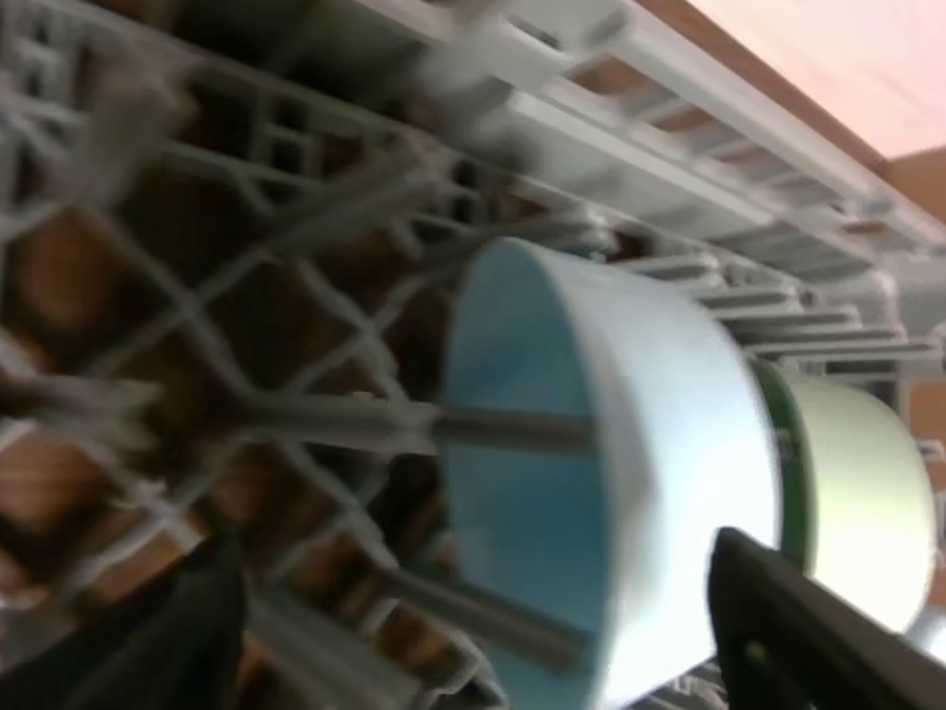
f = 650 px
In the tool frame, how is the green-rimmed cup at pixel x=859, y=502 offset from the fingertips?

Right: 13.4 cm; down: 7.0 cm; forward: 11.0 cm.

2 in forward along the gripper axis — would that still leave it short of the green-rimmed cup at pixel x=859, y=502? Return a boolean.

True

